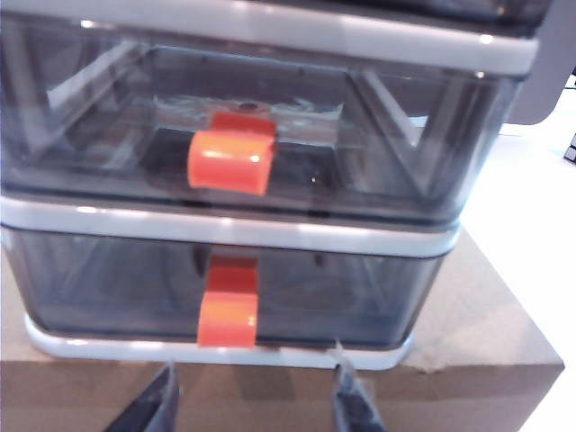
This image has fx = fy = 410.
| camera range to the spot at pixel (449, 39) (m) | 0.091 |
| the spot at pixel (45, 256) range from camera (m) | 0.117 |
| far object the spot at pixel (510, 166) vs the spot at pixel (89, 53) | spot at pixel (510, 166) |
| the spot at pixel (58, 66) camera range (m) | 0.094 |
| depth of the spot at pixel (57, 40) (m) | 0.090 |
